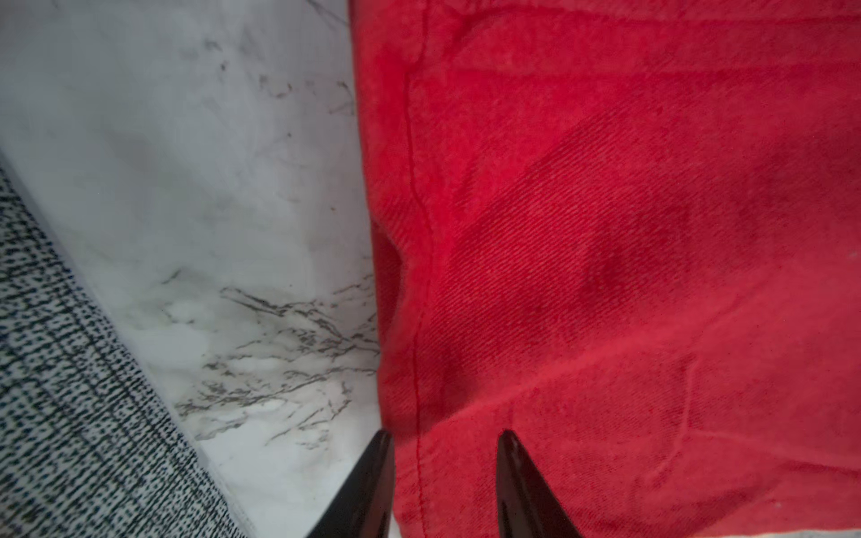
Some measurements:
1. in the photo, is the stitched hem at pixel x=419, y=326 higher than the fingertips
Yes
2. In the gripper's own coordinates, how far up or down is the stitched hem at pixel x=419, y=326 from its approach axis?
Up 2.7cm
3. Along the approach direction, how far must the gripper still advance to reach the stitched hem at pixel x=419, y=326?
Approx. 2.2cm
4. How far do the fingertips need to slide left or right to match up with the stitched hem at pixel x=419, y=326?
Left 0.7cm
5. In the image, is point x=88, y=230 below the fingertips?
No
